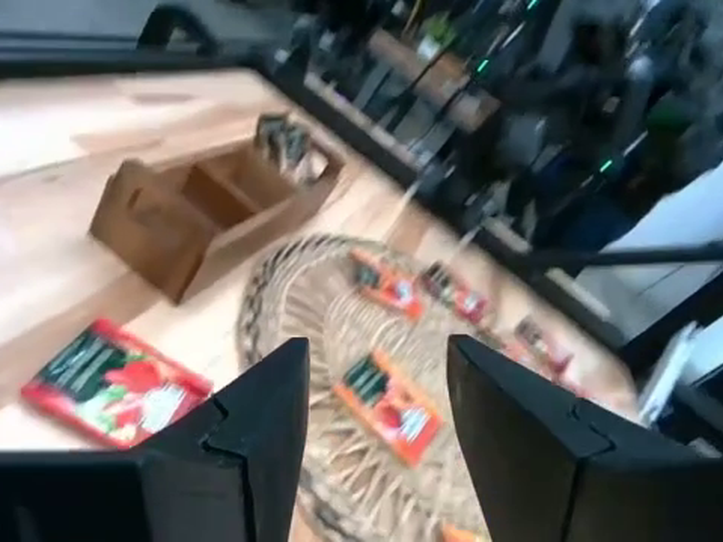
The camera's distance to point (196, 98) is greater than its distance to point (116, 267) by 24.7 cm.
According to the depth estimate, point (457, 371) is 9.8 cm from the camera.
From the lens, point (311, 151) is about 48.4 cm away.
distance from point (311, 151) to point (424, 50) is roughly 186.7 cm
